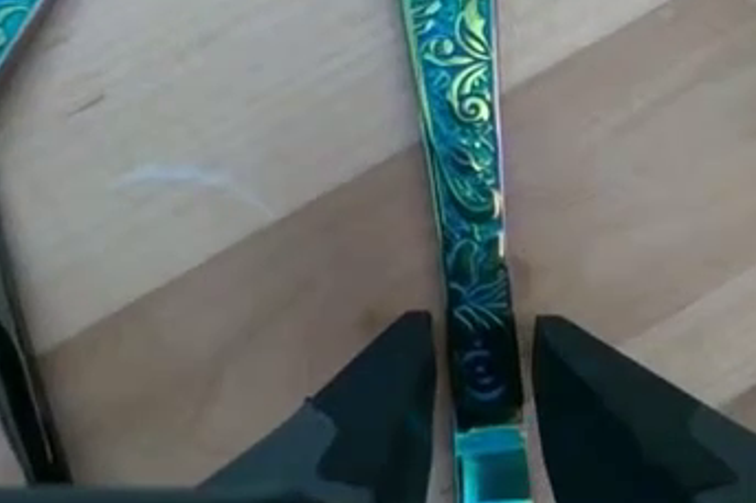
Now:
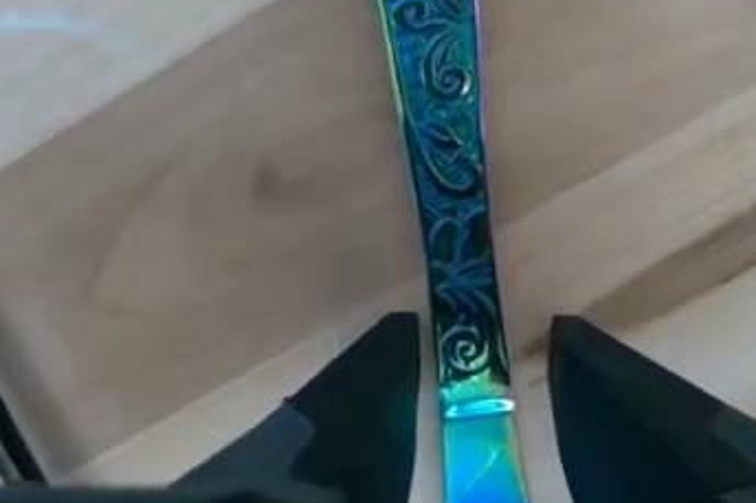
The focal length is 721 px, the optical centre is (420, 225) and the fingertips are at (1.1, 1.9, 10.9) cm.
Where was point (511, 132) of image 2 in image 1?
[594, 284]
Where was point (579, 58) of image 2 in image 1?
[651, 211]
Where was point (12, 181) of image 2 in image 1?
[129, 320]
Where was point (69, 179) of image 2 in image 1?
[184, 318]
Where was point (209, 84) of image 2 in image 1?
[322, 234]
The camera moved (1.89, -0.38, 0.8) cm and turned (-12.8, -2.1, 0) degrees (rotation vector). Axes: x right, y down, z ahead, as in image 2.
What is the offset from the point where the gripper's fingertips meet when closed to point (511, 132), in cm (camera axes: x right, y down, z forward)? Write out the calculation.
In image 1: (594, 284)
Lens distortion: small
With the camera's turn undone = (594, 284) rotated by (12.8, 2.1, 0) degrees = (624, 122)
Disparity in x = 624 - 511 = 113 px
Pixels from centre = 624 - 420 = 204 px
Depth = (focal length · move right - pixels from centre · move ahead) / disparity = (721 · 1.89 - 204 · 0.8) / 113 = (1362.69 - 163.2) / 113 = 1199.49 / 113 = 10.6 cm
Right of the camera = (x - centre x) · depth / focal length = (511 - 420) · 10.6 / 721 = 1.3 cm
Down from the camera = (y - centre y) · depth / focal length = (132 - 225) · 10.6 / 721 = -1.4 cm
From the fingertips = (right, down, depth) - fingertips = (1.3, -1.4, 10.6) - (1.1, 1.9, 10.9) = (0.2, -3.3, -0.3) cm
Would the fingertips close on that exact spot? no
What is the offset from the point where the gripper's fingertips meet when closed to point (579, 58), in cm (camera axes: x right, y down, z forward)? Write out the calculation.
In image 1: (651, 211)
Lens distortion: small
With the camera's turn undone = (651, 211) rotated by (12.8, 2.1, 0) degrees = (688, 45)
Disparity in x = 688 - 579 = 109 px
Pixels from centre = 688 - 420 = 268 px
Depth = (focal length · move right - pixels from centre · move ahead) / disparity = (721 · 1.89 - 268 · 0.8) / 109 = (1362.69 - 214.4) / 109 = 1148.29 / 109 = 10.5 cm
Right of the camera = (x - centre x) · depth / focal length = (579 - 420) · 10.5 / 721 = 2.3 cm
Down from the camera = (y - centre y) · depth / focal length = (58 - 225) · 10.5 / 721 = -2.4 cm
From the fingertips = (right, down, depth) - fingertips = (2.3, -2.4, 10.5) - (1.1, 1.9, 10.9) = (1.2, -4.3, -0.4) cm
Would the fingertips close on that exact spot? no
